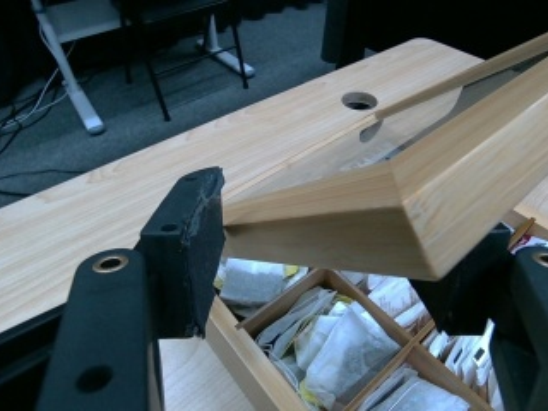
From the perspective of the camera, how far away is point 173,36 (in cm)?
219.8

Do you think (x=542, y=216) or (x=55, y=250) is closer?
(x=542, y=216)

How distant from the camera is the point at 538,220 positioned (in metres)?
0.258

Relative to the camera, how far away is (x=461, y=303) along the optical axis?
0.080 metres

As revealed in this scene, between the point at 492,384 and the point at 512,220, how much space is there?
0.133 m

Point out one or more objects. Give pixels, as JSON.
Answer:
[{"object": "raised lid", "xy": [435, 197]}]

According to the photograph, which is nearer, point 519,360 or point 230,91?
point 519,360

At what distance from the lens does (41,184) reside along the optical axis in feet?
4.573

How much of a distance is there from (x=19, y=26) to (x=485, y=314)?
2.198 meters

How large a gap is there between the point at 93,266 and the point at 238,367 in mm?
175

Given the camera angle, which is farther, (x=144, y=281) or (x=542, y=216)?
(x=542, y=216)

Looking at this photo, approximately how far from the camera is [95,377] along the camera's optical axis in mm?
52

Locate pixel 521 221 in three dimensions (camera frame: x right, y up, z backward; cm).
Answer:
(18.2, -1.2, -26.6)

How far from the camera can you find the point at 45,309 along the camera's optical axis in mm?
303

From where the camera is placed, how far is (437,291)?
86 mm

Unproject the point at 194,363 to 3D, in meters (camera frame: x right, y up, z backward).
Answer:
(-0.057, -0.114, -0.269)

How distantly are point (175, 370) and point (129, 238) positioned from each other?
0.138 m

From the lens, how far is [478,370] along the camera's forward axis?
0.636 ft
